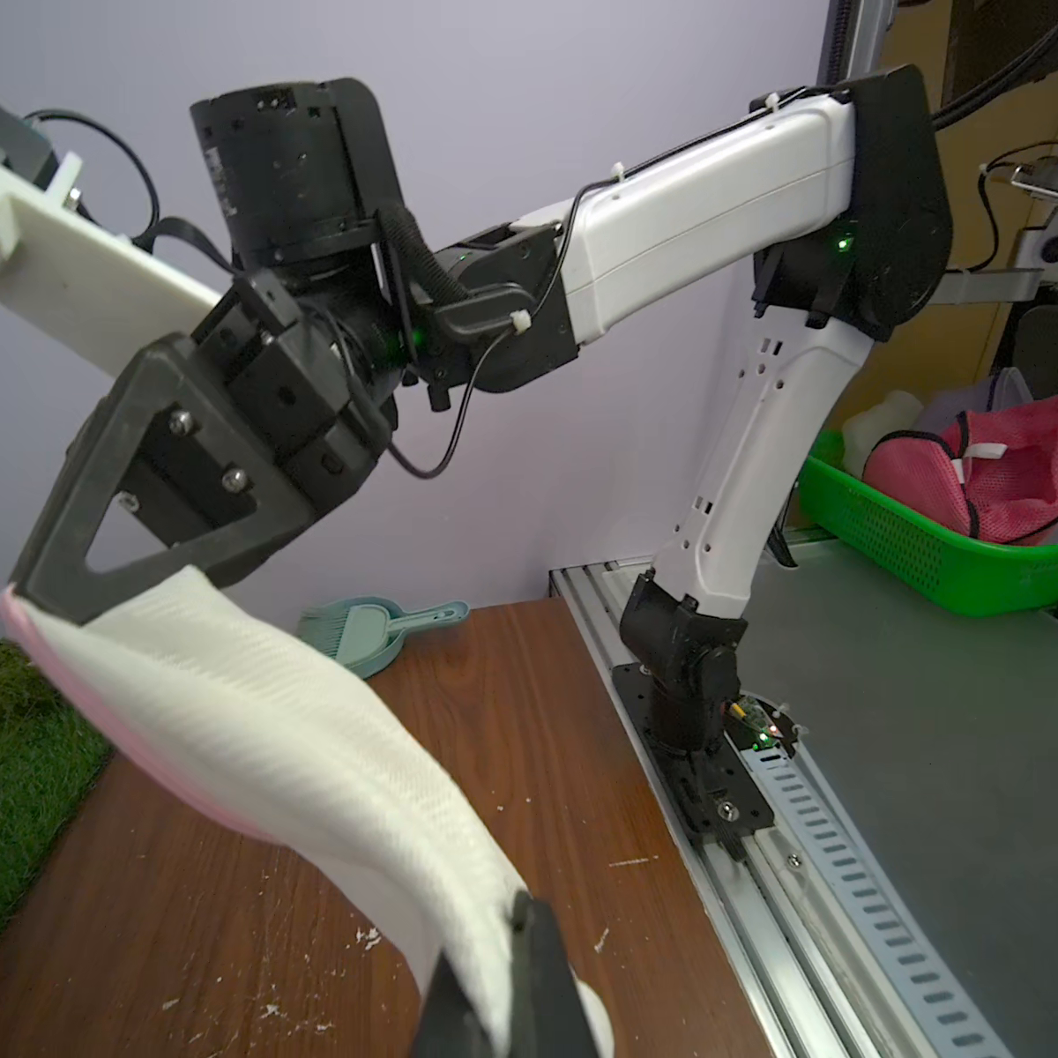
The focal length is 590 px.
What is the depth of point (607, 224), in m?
0.283
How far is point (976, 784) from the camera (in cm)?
47.2
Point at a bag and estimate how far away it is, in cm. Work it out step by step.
Pixel: (982, 479)
Edge pixels: (966, 411), (988, 542)
Apparent size = √((988 − 966)² + (542 − 411)²) = 133 px
Physical size ≈ 13.4 cm
Depth = focal length × physical size / apparent size = 590 × 13.4 / 133 = 59.4 cm
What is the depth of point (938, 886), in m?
0.408
